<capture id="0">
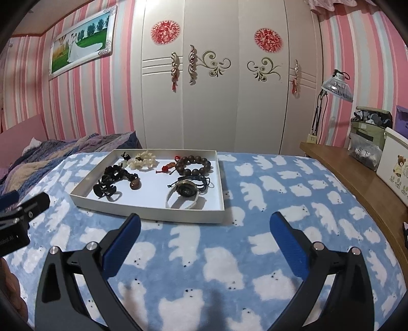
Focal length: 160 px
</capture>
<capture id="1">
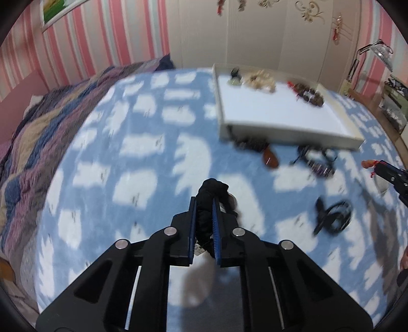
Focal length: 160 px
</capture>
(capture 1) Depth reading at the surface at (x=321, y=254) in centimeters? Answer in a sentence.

Seen from the camera, the surface at (x=321, y=254) lies at a depth of 12.7 cm.

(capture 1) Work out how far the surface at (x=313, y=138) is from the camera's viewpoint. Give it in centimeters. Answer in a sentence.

The depth of the surface at (x=313, y=138) is 21.1 cm.

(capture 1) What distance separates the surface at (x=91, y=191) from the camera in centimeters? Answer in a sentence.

The z-distance from the camera to the surface at (x=91, y=191) is 17.3 cm.

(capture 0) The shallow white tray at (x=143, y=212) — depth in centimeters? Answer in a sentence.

The shallow white tray at (x=143, y=212) is at a depth of 24.9 cm.

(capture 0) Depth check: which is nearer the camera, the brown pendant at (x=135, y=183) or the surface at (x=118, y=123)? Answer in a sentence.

Of the brown pendant at (x=135, y=183) and the surface at (x=118, y=123), the one in front from the camera's view is the brown pendant at (x=135, y=183).

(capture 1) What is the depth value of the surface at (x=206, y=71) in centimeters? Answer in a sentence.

The surface at (x=206, y=71) sits 38.0 cm from the camera.

